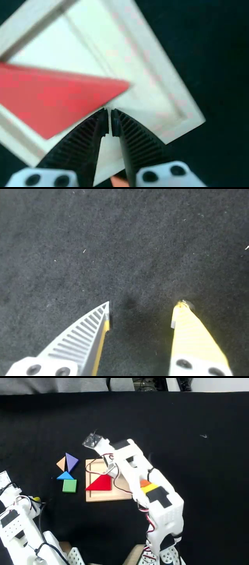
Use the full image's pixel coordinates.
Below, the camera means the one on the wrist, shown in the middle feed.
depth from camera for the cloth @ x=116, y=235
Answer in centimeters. 13.6 centimeters
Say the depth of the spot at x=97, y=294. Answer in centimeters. 13.8 centimeters
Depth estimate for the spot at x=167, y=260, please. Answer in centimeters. 13.3 centimeters
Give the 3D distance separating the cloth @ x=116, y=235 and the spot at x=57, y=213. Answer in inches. 1.9 inches
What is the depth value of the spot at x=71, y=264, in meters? 0.138 meters
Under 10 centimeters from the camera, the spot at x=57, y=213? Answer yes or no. no
